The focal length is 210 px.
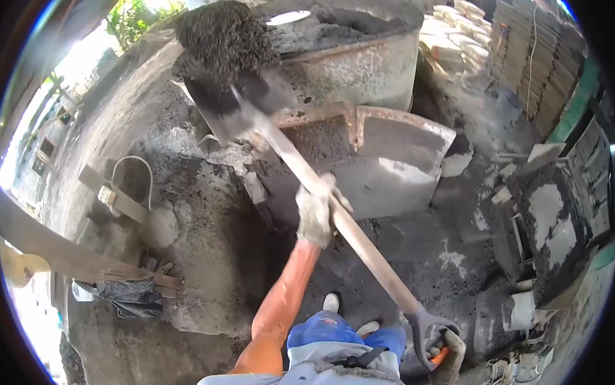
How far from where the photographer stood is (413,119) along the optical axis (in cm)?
67.2

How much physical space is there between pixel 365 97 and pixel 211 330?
127.5 cm

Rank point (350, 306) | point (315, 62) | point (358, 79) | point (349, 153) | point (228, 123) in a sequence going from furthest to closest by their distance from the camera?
point (350, 306) → point (349, 153) → point (358, 79) → point (315, 62) → point (228, 123)

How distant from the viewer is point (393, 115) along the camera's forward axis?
69.9cm

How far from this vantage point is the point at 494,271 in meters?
1.004

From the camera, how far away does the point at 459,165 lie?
1.085 meters

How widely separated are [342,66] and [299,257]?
1.952 ft

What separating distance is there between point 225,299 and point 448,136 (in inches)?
49.28

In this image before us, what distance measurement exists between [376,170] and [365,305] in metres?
0.879

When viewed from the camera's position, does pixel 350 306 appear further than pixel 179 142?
Yes

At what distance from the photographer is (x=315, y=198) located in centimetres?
37.2

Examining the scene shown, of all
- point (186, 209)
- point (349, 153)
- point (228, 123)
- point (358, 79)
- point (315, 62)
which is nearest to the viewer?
point (228, 123)

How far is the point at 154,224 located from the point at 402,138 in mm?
1207

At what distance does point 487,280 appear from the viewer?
39.82 inches

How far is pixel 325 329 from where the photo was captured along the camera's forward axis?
59.7 cm

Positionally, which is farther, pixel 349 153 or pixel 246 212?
pixel 246 212

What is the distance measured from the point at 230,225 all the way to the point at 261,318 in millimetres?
884

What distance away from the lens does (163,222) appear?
31.35 inches

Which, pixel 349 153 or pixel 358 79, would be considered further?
pixel 349 153

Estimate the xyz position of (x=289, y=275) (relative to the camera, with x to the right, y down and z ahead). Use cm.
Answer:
(-3.4, 15.2, 35.5)

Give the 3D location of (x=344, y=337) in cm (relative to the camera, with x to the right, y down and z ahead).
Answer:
(12.1, 47.7, 55.0)

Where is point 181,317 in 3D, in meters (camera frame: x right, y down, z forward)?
(-0.597, 0.590, 0.702)

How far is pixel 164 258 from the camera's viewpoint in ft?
2.580
